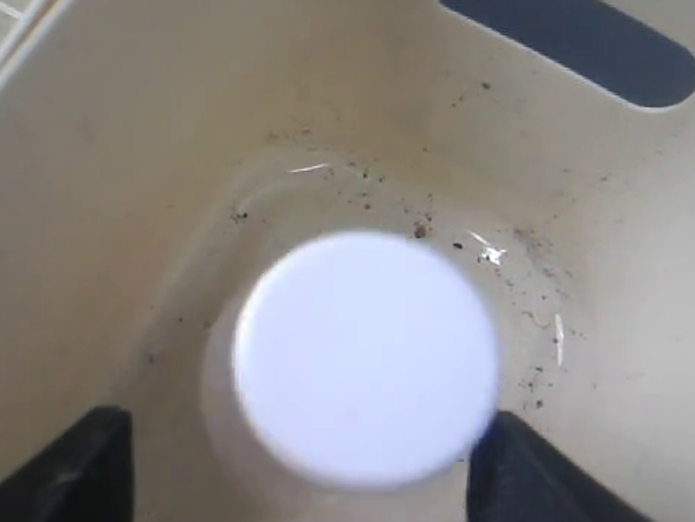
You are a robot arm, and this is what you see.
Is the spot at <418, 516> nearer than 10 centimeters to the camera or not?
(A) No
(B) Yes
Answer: (A) No
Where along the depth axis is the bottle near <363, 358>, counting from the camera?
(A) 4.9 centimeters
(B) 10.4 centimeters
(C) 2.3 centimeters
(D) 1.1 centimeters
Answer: (B) 10.4 centimeters
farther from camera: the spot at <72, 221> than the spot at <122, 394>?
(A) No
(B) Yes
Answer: (A) No
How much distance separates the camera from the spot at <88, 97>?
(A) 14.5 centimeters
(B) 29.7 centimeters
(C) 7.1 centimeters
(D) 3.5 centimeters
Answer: (A) 14.5 centimeters
